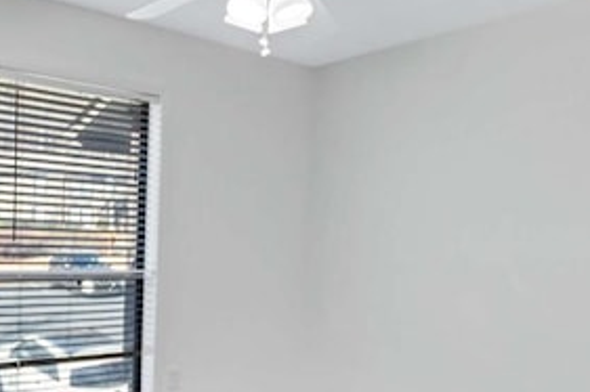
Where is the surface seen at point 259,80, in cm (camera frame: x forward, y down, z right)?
(414, -71, -23)

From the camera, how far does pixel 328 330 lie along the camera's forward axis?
422 centimetres

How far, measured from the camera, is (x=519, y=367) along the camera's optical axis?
10.6 ft

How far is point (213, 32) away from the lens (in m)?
3.73

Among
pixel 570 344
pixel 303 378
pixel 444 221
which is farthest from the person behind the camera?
pixel 303 378

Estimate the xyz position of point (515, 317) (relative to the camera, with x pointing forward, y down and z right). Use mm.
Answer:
(3260, 610, 1081)

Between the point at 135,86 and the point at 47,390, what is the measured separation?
170cm

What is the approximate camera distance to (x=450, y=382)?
138 inches

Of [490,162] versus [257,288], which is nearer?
[490,162]

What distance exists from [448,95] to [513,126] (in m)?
0.44

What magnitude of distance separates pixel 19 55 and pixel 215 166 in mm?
1252

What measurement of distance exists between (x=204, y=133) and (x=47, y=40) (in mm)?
1018

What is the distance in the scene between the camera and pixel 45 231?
3257 millimetres

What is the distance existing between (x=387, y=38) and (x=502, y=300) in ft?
5.16

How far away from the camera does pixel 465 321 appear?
3473 millimetres

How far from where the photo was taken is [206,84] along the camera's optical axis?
12.7 feet

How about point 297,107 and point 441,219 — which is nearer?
point 441,219

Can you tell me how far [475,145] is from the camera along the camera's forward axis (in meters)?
3.51

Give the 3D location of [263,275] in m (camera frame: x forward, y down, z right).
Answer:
(4.13, 0.52, -0.21)

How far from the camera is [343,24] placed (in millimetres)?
3517

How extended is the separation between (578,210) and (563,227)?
100 mm

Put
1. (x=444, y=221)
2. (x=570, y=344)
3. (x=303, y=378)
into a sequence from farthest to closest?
1. (x=303, y=378)
2. (x=444, y=221)
3. (x=570, y=344)
